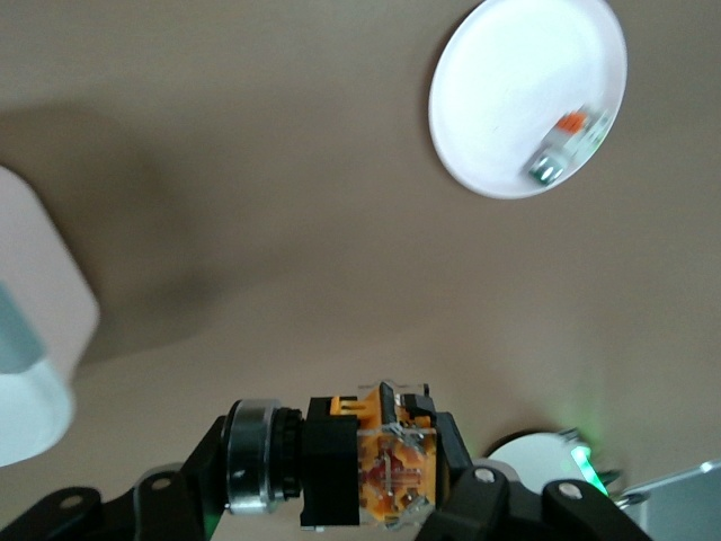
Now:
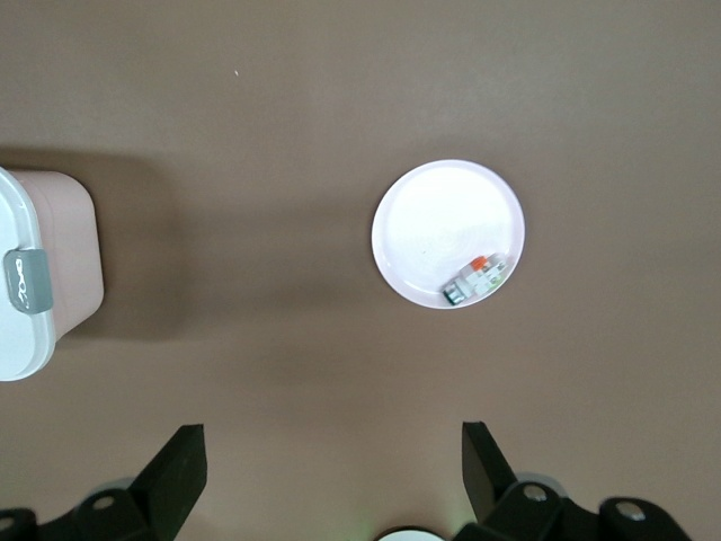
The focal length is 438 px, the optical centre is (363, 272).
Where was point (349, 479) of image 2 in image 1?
[447, 410]
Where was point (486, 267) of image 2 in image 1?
[585, 126]
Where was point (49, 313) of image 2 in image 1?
[47, 364]
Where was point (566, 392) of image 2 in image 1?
[673, 249]
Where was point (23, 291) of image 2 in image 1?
out of view
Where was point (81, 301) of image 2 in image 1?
[76, 327]
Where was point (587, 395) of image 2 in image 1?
[696, 245]
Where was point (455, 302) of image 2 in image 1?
[549, 181]
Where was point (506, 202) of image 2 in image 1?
[593, 25]
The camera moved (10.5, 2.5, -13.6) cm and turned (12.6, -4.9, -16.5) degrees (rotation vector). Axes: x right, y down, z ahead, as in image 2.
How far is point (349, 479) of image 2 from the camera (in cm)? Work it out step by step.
Same point in image 1: (447, 410)
Lens distortion: small
With the camera's turn undone = (447, 410) rotated by (-12.6, 4.9, 16.5) degrees = (434, 555)
Parallax in x = 434 - 349 = 85 px
Pixels from centre = 434 - 363 = 71 px
Depth = (focal length * move right - pixels from centre * move ahead) / parallax = (438 * 10.5 - 71 * (-13.6)) / 85 = (4599 - (-965.6)) / 85 = 5564.6 / 85 = 65.5 cm
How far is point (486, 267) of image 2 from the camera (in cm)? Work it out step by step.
Same point in image 1: (585, 126)
Lens distortion: small
With the camera's turn undone = (585, 126) rotated by (-12.6, 4.9, 16.5) degrees = (646, 296)
Parallax in x = 646 - 486 = 160 px
Pixels from centre = 646 - 363 = 283 px
Depth = (focal length * move right - pixels from centre * move ahead) / parallax = (438 * 10.5 - 283 * (-13.6)) / 160 = (4599 - (-3848.8)) / 160 = 8447.8 / 160 = 52.8 cm
